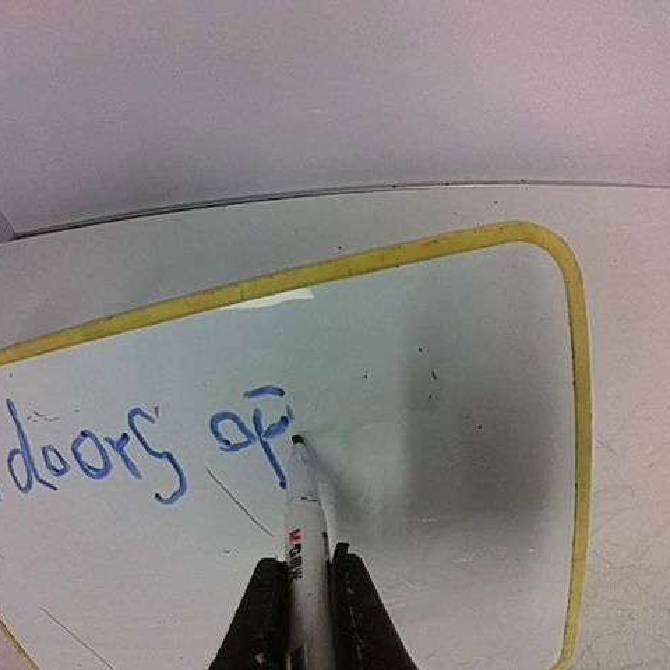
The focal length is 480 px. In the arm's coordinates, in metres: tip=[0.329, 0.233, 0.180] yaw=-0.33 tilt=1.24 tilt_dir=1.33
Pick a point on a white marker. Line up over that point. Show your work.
White marker: at (304, 514)
Where the gripper would land: (394, 657)
Offset right in the picture: about -0.004 m
Offset up in the picture: about 0.018 m
Picture right, in the arm's axes = (cos(yaw), sin(yaw)) = (cos(-0.33), sin(-0.33)) = (0.946, -0.324)
Picture up, in the arm's axes = (-sin(yaw), cos(yaw)) = (0.324, 0.946)
Move = offset right * picture right + offset up * picture up = -0.004 * (0.946, -0.324) + 0.018 * (0.324, 0.946) = (0.002, 0.018) m
Target = tip + move = (0.329, 0.233) + (0.002, 0.018) = (0.331, 0.251) m
Length of the move = sqrt(0.002^2 + 0.018^2) = 0.018 m
Already lined up (within 0.02 m)? 0.018 < 0.02, so yes
